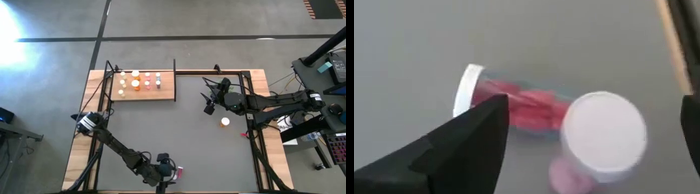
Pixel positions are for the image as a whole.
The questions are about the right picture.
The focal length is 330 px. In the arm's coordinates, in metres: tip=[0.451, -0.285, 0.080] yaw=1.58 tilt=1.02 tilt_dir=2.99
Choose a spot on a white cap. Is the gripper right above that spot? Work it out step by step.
White cap: pixel (601, 137)
Spot straight below the gripper: (597, 108)
Offset right in the image: about -0.001 m
Offset up in the image: about -0.012 m
Image right, in the arm's axes = (cos(yaw), sin(yaw)) = (cos(1.58), sin(1.58)) = (-0.009, 1.000)
Image up, in the arm's axes = (-sin(yaw), cos(yaw)) = (-1.000, -0.009)
Move = offset right * image right + offset up * image up = -0.001 * (-0.009, 1.000) + (-0.012) * (-1.000, -0.009) = (0.012, -0.001) m
Goal = tip + move = (0.451, -0.285) + (0.012, -0.001) = (0.463, -0.286) m
Length of the move = sqrt(0.012^2 + (-0.001)^2) = 0.012 m
Lined up (within 0.02 m)? 0.012 < 0.02, so yes
